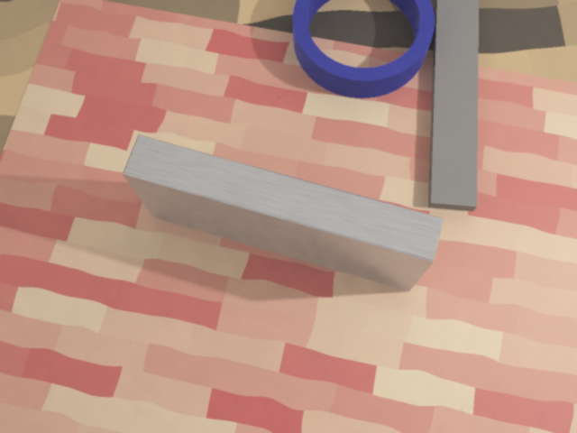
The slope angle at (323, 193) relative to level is 0°.
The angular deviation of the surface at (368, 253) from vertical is 0°.
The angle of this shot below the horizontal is 72°.
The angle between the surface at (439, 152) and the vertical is 90°.
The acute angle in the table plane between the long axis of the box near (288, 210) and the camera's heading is 70°.
